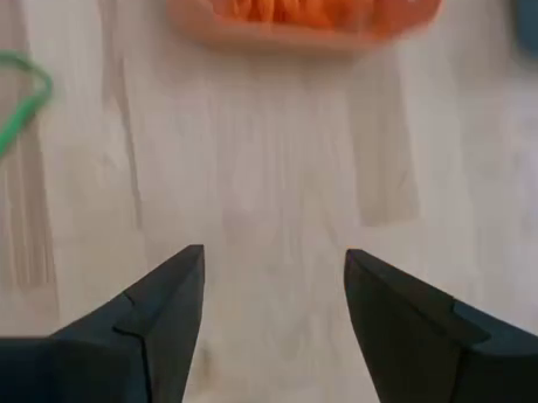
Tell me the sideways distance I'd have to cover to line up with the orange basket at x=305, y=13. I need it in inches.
1.0 right

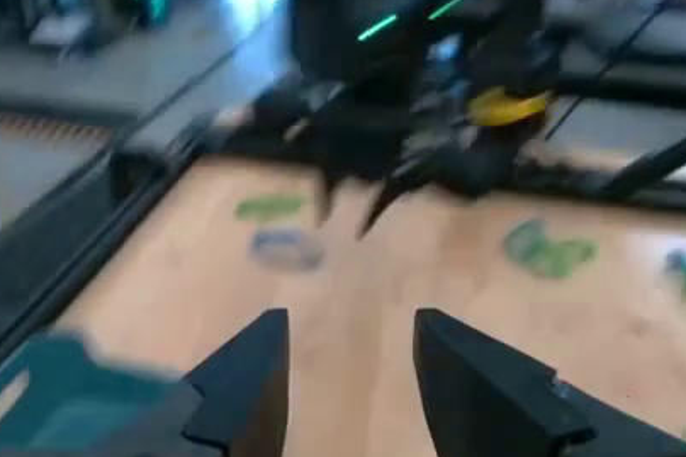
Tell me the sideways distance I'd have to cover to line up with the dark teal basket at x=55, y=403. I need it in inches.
6.6 left

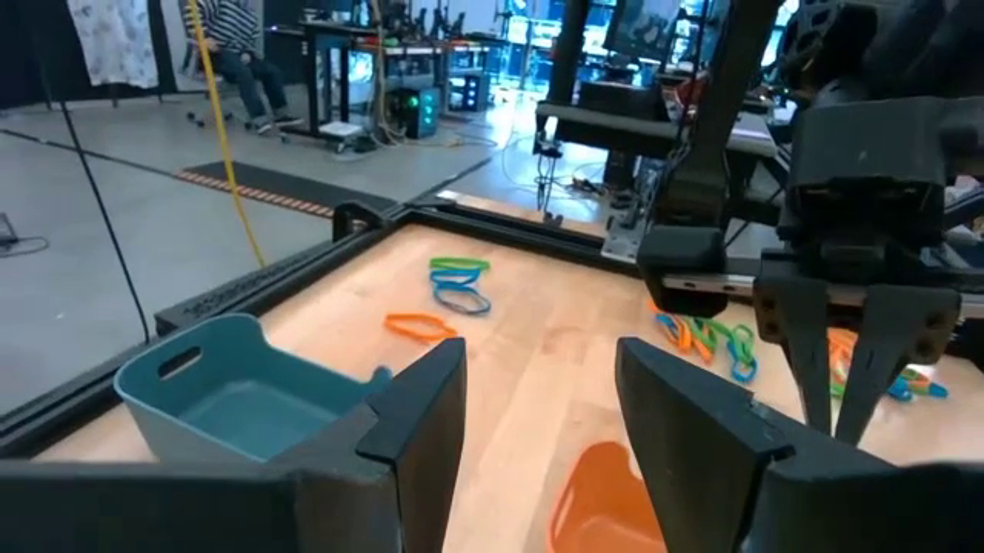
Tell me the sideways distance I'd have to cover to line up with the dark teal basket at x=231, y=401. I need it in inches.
8.1 left

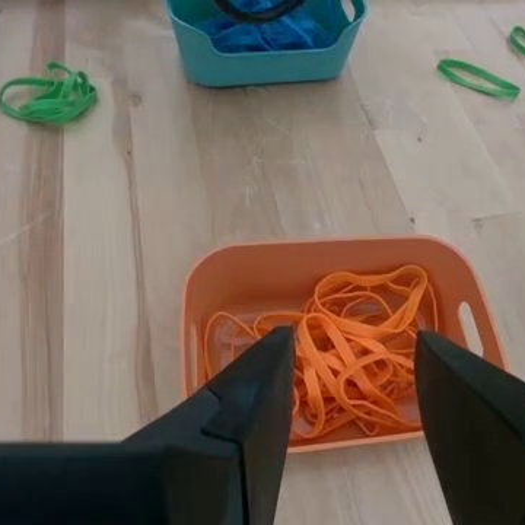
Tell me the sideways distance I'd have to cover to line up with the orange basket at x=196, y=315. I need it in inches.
2.8 left

